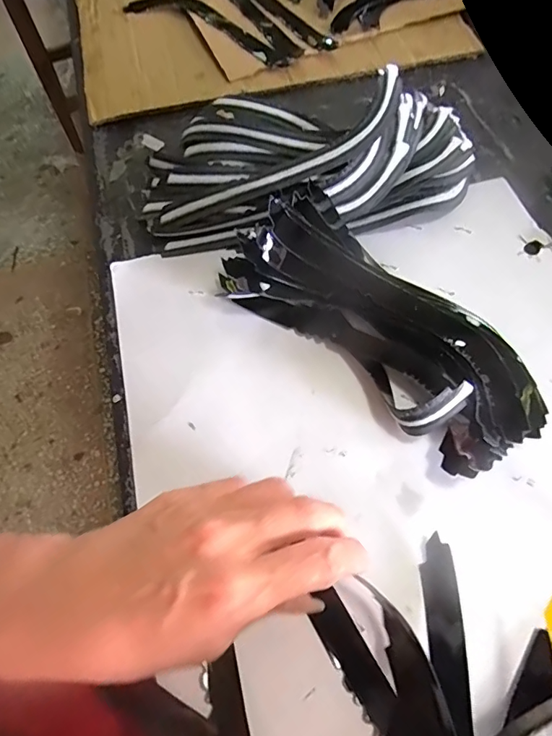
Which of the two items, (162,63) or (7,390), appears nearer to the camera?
(162,63)

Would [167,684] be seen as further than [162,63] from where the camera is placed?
No

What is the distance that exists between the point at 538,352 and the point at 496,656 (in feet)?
0.587

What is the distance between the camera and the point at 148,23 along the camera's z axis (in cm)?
48.6

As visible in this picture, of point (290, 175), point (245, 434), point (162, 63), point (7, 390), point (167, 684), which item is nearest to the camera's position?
point (167, 684)

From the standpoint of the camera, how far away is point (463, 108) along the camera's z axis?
0.422 metres

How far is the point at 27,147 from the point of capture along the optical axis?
64.73 inches

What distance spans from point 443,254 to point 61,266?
1.276 m

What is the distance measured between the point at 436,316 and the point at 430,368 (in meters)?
0.033

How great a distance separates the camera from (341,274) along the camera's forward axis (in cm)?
29.7

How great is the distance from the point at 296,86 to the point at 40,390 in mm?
1037

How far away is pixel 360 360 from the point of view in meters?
0.301

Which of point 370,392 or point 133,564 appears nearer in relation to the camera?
point 133,564

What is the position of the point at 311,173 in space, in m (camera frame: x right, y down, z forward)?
(0.024, -0.135, 0.323)

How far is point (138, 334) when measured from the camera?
32.3 centimetres

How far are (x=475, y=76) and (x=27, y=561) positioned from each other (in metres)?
0.528

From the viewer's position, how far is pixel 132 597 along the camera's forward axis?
0.177 m

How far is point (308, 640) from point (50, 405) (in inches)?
43.52

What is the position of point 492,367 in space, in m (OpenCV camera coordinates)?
(0.129, 0.000, 0.278)

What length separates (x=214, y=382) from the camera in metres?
0.299

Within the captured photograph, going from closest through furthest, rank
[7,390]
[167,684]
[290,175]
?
1. [167,684]
2. [290,175]
3. [7,390]

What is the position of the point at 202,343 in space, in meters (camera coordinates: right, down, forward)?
(-0.049, -0.016, 0.314)

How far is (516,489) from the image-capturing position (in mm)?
263
